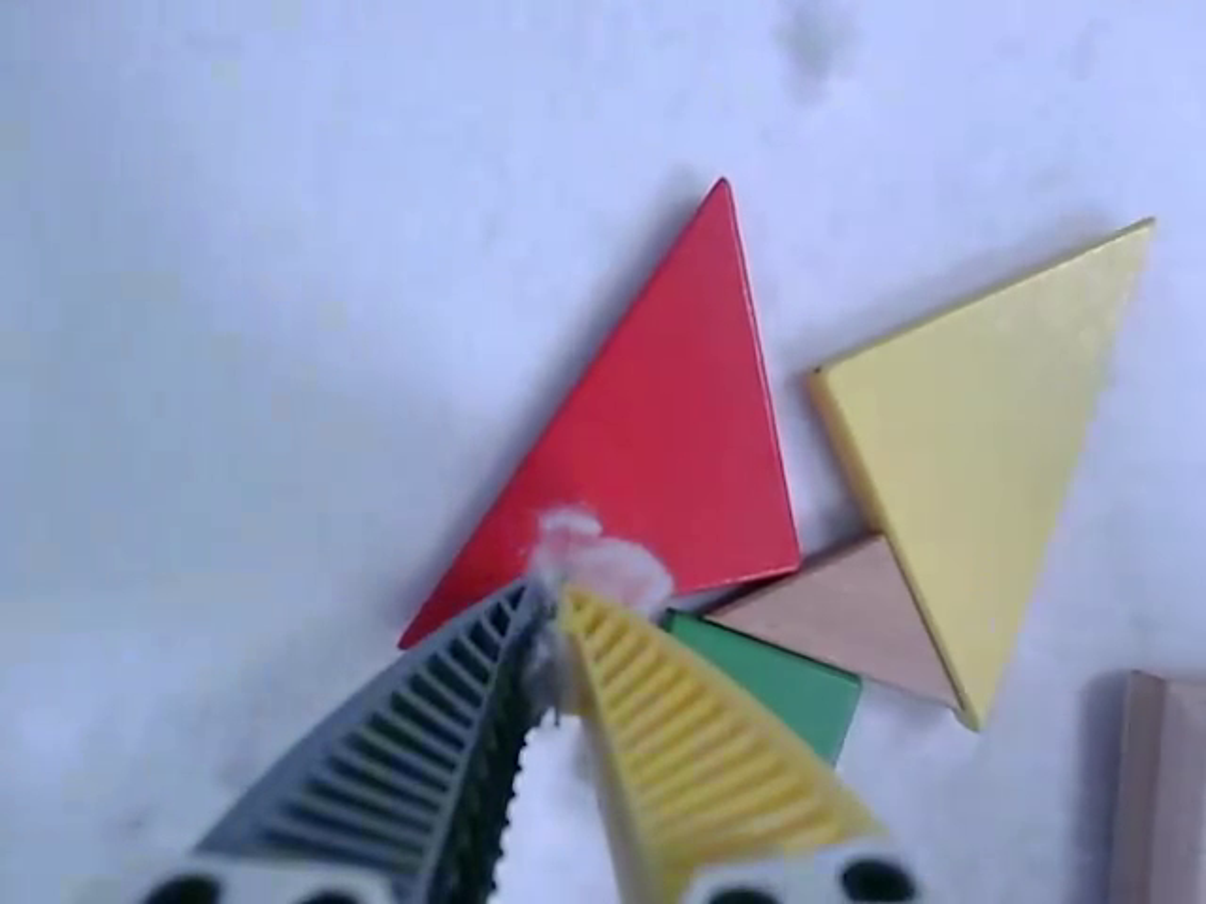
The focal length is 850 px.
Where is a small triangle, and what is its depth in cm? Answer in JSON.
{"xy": [843, 613], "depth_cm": 14.2}
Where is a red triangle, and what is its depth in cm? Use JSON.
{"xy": [660, 443], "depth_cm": 14.0}
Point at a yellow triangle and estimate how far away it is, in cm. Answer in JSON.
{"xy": [956, 419], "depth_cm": 14.3}
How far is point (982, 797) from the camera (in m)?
0.152
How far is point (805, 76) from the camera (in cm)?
15.2
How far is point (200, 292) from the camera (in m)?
0.143
